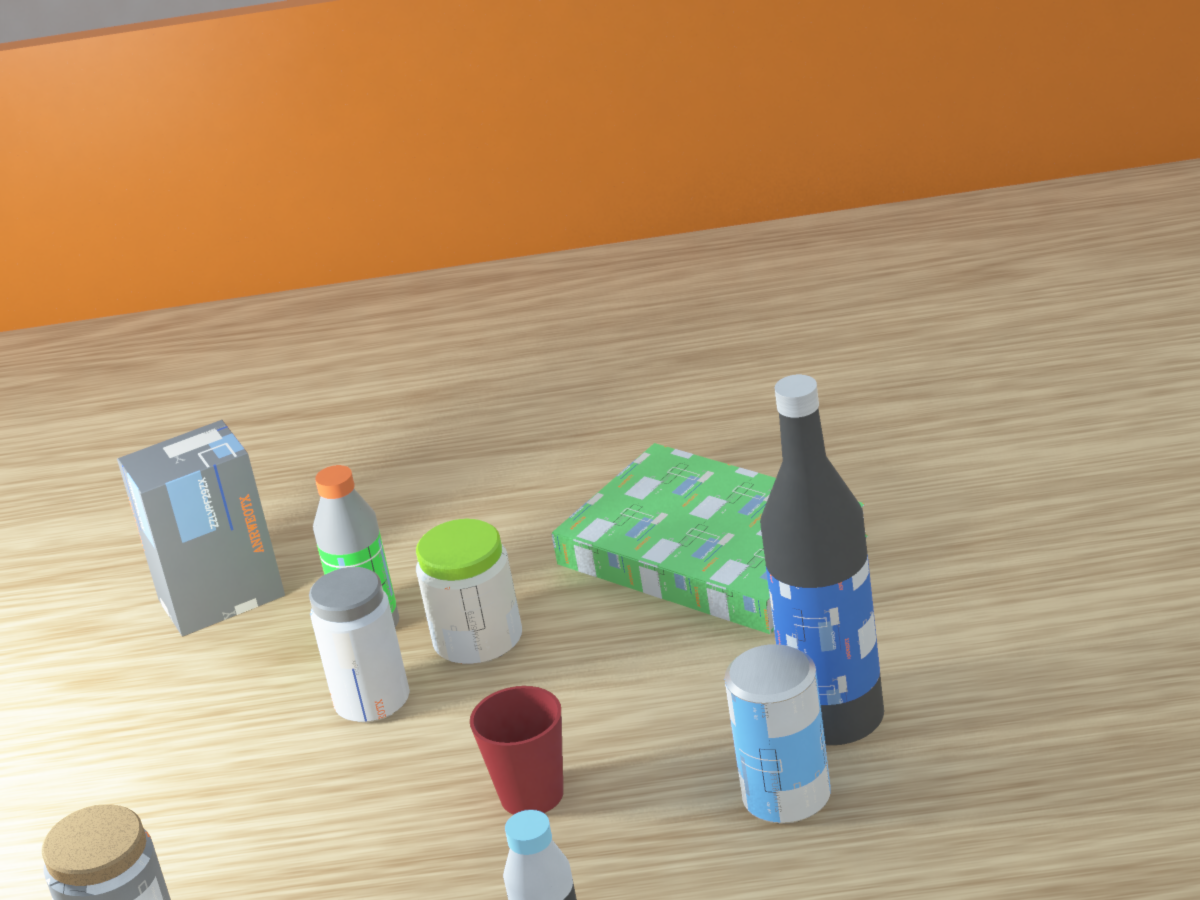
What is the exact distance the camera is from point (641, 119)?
260.1 centimetres

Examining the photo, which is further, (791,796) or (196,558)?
(196,558)

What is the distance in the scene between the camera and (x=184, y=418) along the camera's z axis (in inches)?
98.57

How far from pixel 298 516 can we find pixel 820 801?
650 millimetres

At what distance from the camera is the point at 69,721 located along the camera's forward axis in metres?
2.12

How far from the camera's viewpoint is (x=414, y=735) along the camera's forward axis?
2.04m

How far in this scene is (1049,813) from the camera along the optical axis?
1.86 metres

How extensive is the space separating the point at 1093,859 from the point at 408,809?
51.8 centimetres

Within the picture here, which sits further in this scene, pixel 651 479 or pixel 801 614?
pixel 651 479

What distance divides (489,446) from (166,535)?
1.177 feet

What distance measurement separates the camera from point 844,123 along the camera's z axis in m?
2.61

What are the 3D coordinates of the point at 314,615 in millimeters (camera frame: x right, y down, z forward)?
(-225, 130, 2025)

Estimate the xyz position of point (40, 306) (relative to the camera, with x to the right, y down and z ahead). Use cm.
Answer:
(-58.6, -15.0, 269.2)

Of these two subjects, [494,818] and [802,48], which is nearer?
[494,818]

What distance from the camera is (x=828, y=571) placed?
186.9cm

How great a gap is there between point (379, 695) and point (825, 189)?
86.6 centimetres

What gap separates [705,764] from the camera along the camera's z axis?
6.432ft

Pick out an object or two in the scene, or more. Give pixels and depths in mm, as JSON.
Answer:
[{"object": "cup", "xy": [522, 746], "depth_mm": 1890}, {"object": "box", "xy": [202, 527], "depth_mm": 2158}]
